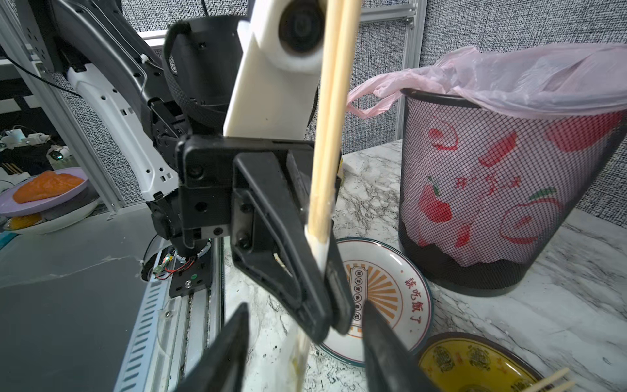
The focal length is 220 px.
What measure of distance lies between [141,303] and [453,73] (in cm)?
63.4

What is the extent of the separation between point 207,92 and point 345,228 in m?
0.389

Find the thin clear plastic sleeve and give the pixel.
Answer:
[317, 249]

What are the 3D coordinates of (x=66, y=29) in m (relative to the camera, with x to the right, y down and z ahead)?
(-0.276, -0.173, 0.252)

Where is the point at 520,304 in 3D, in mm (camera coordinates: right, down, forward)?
(306, 152, 311)

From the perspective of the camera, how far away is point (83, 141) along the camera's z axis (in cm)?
57.8

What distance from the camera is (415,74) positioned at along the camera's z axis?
0.254m

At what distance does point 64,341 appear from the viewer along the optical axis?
0.341m

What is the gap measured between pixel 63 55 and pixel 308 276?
1.400 ft

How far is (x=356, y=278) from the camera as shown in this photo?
371mm

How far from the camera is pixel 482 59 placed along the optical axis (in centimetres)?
31.0

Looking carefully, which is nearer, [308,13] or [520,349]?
[308,13]

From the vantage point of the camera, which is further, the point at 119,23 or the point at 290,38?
the point at 119,23

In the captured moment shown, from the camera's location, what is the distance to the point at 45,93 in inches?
20.39

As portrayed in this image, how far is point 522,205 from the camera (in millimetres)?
243

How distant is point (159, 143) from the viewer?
0.237m

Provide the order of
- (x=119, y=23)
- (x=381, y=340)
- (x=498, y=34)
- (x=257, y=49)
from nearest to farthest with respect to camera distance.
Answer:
(x=381, y=340) → (x=257, y=49) → (x=119, y=23) → (x=498, y=34)

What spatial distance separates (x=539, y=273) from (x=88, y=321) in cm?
73.7
